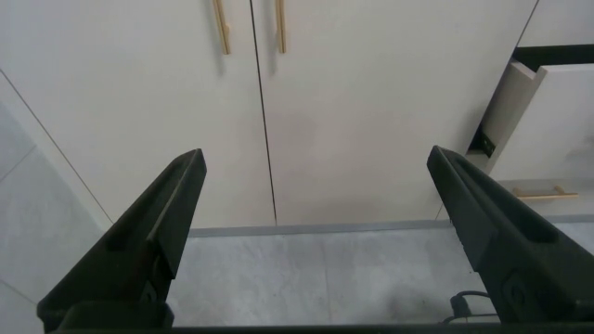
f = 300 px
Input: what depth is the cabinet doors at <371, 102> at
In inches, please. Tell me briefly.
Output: Maybe 18.4 in.
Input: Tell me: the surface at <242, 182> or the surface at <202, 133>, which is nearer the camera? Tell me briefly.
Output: That would be the surface at <202, 133>.
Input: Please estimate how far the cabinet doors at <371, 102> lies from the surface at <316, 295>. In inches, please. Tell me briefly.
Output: Looks like 17.5 in.
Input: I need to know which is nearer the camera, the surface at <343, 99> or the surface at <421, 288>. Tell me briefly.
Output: Should be the surface at <343, 99>.
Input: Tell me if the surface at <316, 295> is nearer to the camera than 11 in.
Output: no
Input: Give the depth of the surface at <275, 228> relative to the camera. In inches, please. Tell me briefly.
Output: About 30.7 in from the camera.
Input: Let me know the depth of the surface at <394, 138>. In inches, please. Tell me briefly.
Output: About 20.4 in.
